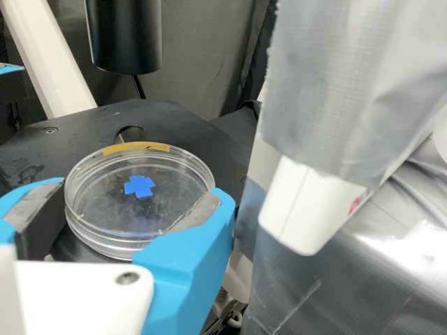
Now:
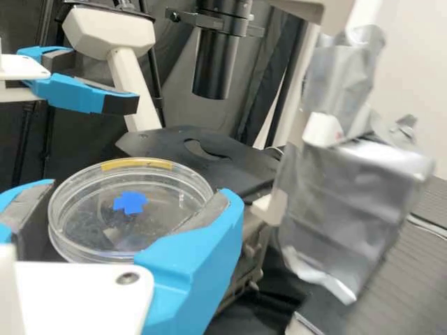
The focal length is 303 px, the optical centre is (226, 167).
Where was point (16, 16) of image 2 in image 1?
out of view
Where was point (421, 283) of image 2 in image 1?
out of view
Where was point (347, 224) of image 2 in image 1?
out of view
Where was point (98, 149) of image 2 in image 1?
hidden
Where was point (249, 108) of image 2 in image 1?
[252, 47]
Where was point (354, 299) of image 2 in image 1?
out of view
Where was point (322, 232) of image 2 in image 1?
out of view
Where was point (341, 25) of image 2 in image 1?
out of view
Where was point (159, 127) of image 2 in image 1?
[91, 108]
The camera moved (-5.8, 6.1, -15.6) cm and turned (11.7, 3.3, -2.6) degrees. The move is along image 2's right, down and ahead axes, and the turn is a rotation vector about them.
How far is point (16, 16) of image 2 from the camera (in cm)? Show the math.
In image 1: out of view, so can't triangulate
Depth by eye: about 78.2 cm
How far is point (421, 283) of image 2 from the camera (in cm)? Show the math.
In image 1: out of view, so can't triangulate
Depth by eye: about 29.6 cm
